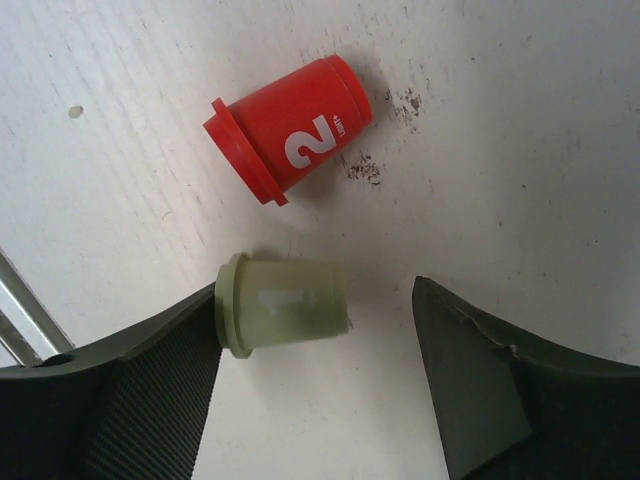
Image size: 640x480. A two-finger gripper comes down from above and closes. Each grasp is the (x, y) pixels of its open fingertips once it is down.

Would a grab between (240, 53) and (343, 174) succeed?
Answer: Yes

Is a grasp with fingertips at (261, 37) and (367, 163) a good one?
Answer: Yes

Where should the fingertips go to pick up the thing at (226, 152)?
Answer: [[245, 46], [344, 183]]

